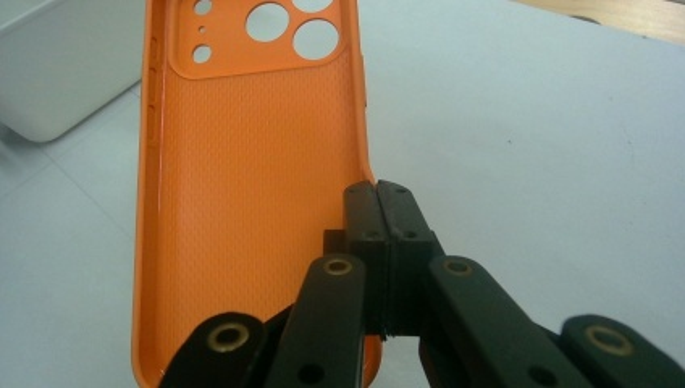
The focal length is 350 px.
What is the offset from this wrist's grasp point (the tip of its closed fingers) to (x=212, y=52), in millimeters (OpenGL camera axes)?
(-53, 55, -7)

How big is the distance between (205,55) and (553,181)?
22.9 centimetres

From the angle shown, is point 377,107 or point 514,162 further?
point 377,107

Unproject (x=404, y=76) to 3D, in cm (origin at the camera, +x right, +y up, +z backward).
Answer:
(5.6, 10.4, -31.1)

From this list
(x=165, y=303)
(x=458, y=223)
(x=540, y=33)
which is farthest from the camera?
(x=540, y=33)

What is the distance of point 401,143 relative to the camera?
0.892ft

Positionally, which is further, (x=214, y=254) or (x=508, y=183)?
(x=508, y=183)

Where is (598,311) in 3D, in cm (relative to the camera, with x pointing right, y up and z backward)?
(14.3, -6.5, -19.4)

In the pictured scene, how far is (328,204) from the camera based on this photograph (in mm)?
106

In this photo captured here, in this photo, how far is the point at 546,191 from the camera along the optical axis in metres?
0.24

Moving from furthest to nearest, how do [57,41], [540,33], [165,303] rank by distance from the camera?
[540,33]
[57,41]
[165,303]

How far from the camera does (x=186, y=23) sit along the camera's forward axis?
0.12 m

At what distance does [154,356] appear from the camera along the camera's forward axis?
97 mm

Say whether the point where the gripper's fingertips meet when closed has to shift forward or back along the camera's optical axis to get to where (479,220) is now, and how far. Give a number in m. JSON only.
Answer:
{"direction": "forward", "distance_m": 0.118}

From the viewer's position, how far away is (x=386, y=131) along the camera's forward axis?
0.919ft

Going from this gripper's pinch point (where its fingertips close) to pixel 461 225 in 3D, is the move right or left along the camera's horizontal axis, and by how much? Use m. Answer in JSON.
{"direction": "right", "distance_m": 0.069}

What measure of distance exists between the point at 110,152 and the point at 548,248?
1.138ft

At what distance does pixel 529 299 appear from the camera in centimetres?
20.1

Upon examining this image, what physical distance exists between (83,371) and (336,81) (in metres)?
0.23

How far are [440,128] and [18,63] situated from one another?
32.6 cm

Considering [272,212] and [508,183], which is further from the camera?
[508,183]

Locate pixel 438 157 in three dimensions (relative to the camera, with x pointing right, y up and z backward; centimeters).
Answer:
(7.2, 2.7, -26.1)

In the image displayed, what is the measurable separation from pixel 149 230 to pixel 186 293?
2.1 cm

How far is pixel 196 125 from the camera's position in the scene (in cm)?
11.1

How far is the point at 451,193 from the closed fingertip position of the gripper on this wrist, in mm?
148

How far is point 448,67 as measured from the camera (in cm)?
31.1

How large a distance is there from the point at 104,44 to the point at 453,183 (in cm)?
31.5
